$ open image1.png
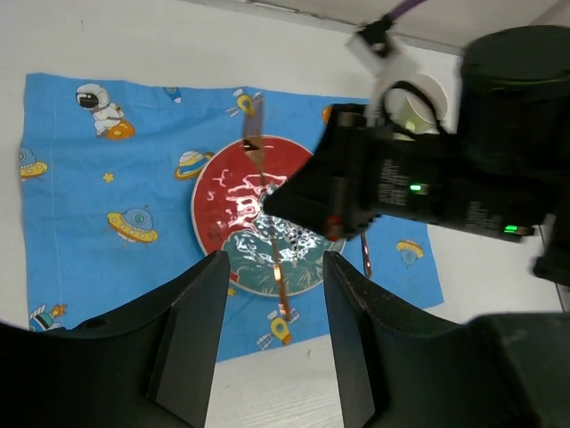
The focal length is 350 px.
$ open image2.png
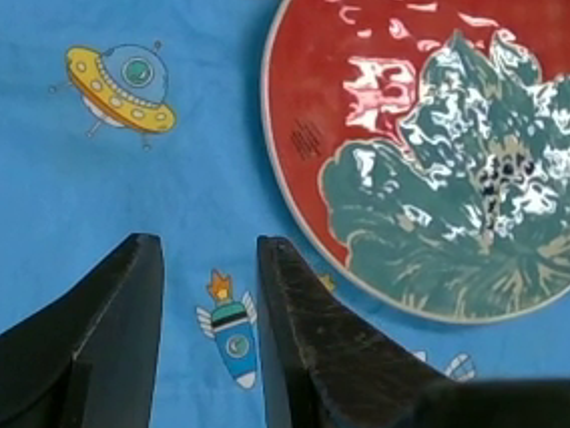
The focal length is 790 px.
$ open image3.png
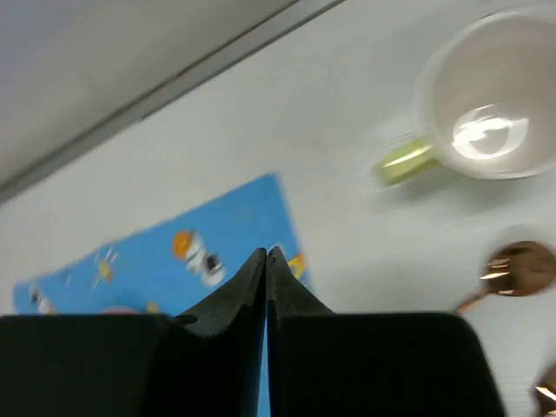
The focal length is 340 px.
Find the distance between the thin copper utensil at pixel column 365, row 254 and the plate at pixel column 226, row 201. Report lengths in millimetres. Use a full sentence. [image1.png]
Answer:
In the real scene, the thin copper utensil at pixel column 365, row 254 and the plate at pixel column 226, row 201 are separated by 221 mm, point to point.
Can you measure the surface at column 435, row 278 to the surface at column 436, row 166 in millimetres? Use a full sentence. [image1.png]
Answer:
distance from the surface at column 435, row 278 to the surface at column 436, row 166 is roughly 394 mm
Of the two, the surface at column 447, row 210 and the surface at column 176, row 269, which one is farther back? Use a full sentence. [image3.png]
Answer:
Of the surface at column 447, row 210 and the surface at column 176, row 269, the one farther from the camera is the surface at column 176, row 269.
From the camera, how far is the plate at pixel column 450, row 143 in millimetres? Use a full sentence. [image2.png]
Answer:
Relative to the camera, the plate at pixel column 450, row 143 sits at a depth of 416 mm.
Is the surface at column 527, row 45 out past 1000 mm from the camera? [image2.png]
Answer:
No
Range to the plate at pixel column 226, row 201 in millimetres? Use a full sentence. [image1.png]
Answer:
The z-distance from the camera to the plate at pixel column 226, row 201 is 441 mm.
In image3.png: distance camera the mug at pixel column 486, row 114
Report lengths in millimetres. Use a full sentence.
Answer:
The estimated depth of the mug at pixel column 486, row 114 from the camera is 271 mm.
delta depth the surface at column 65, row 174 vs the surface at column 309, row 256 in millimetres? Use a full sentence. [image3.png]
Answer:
Behind the surface at column 309, row 256, at a greater camera distance, sits the surface at column 65, row 174, by 173 mm.
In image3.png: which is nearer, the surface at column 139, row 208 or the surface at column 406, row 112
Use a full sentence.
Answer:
Out of the surface at column 139, row 208 and the surface at column 406, row 112, closest to the camera is the surface at column 406, row 112.
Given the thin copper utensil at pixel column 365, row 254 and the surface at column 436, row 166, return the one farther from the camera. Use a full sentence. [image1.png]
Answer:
Between the thin copper utensil at pixel column 365, row 254 and the surface at column 436, row 166, the more distant from the lens is the thin copper utensil at pixel column 365, row 254.
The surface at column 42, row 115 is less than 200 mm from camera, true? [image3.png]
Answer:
No
